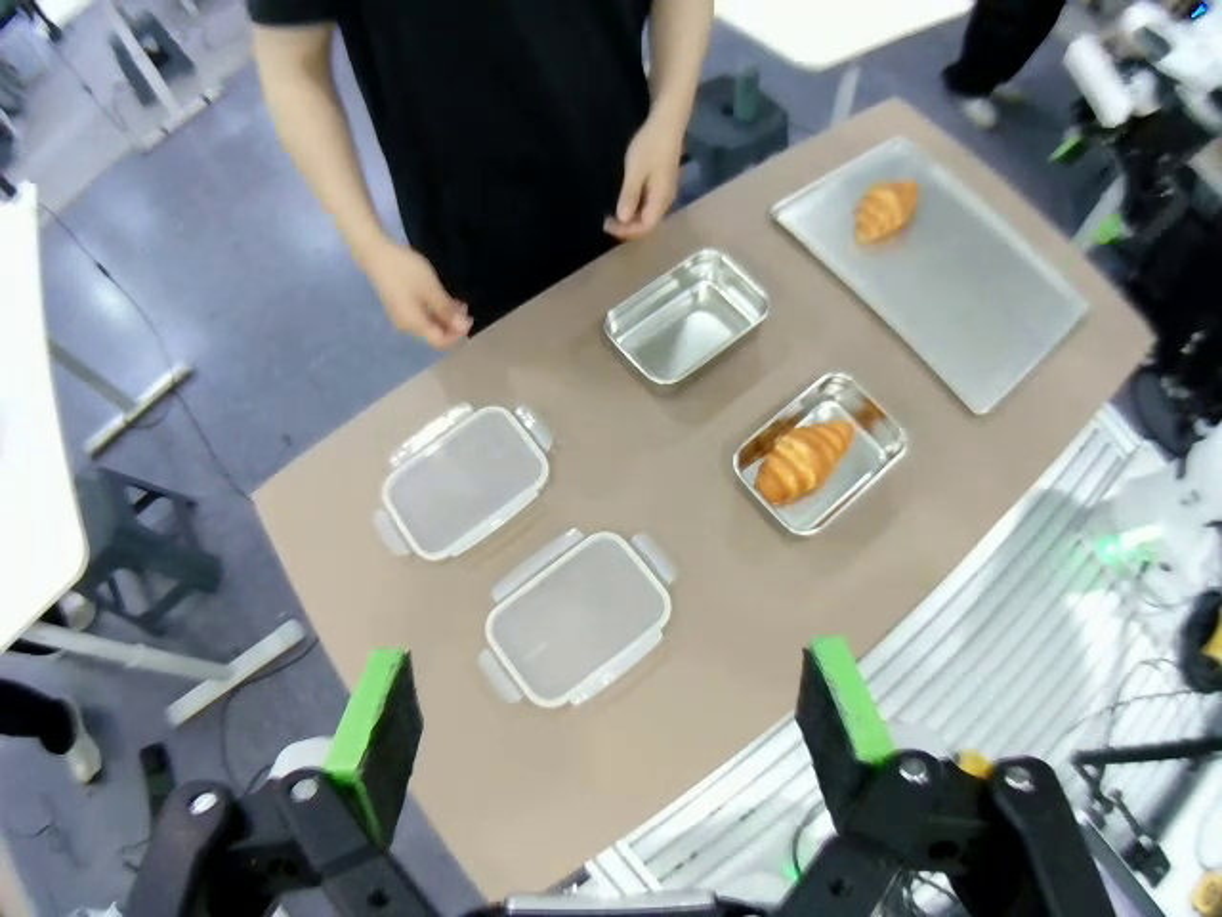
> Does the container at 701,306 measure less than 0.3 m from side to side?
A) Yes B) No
A
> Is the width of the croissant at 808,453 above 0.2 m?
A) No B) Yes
A
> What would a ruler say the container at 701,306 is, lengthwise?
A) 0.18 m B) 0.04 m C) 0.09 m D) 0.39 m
A
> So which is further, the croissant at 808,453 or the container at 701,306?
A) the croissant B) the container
B
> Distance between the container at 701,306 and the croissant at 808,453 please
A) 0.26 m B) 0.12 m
A
